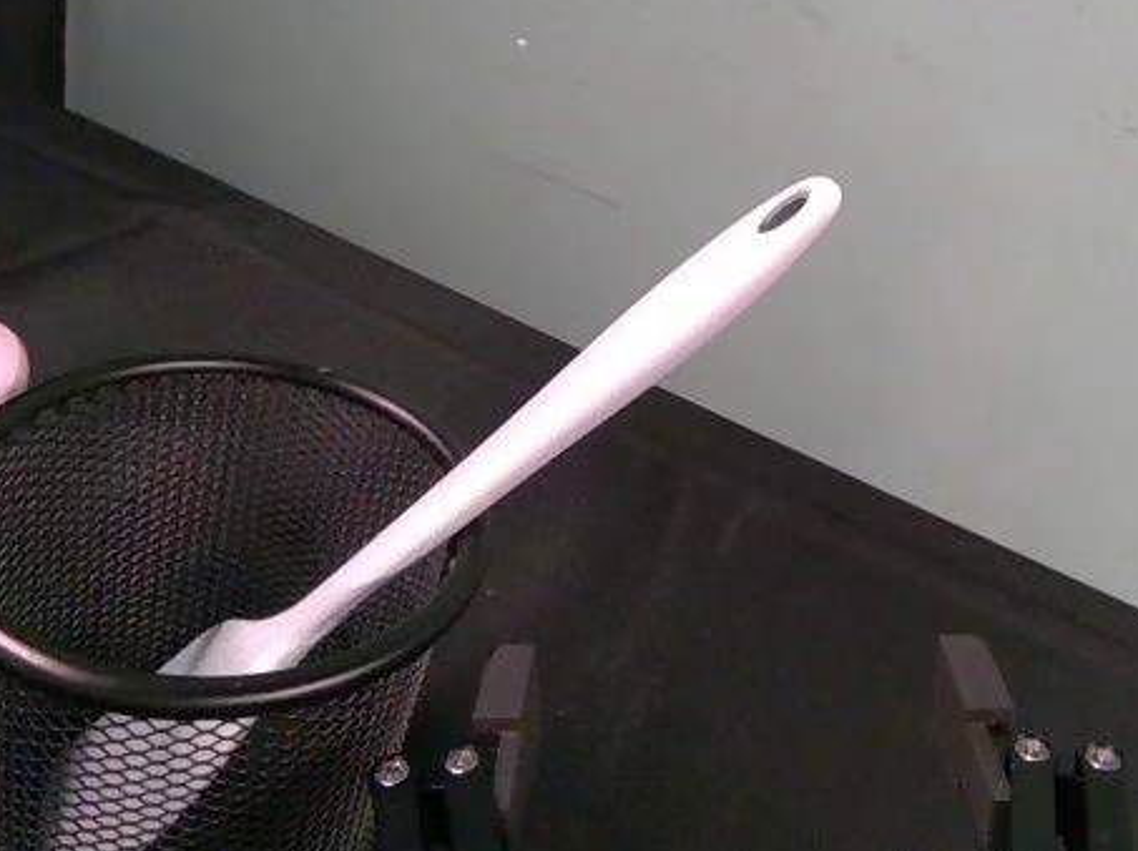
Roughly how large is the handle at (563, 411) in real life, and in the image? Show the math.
True span: about 13.4 cm
Edges: (297, 633), (836, 185)
Span in pixels = sqrt((836 - 297)^2 + (633 - 185)^2) = 701 px
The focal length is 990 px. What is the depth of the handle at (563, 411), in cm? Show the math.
Depth = focal length * true span / span in pixels = 990 * 13.4 / 701 = 18.9 cm
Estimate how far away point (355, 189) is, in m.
0.83
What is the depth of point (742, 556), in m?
0.37
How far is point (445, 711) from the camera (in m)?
0.28
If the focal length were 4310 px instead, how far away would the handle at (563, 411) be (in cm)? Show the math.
Depth = focal length * true span / span in pixels = 4310 * 13.4 / 701 = 82.4 cm
